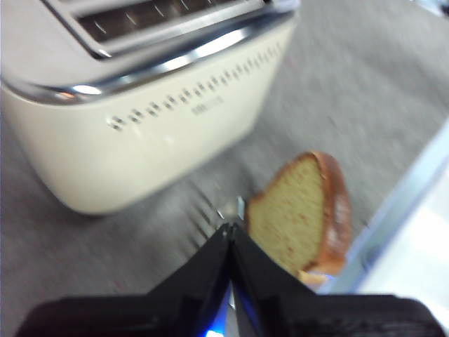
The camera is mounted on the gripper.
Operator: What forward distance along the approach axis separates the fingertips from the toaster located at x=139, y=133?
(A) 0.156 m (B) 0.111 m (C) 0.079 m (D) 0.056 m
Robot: (B) 0.111 m
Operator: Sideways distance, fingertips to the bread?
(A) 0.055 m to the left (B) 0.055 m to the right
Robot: (B) 0.055 m to the right
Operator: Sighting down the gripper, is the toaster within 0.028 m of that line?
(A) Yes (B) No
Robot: (B) No
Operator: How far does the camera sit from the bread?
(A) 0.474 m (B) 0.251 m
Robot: (B) 0.251 m
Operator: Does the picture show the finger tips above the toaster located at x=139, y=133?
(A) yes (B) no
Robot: (B) no
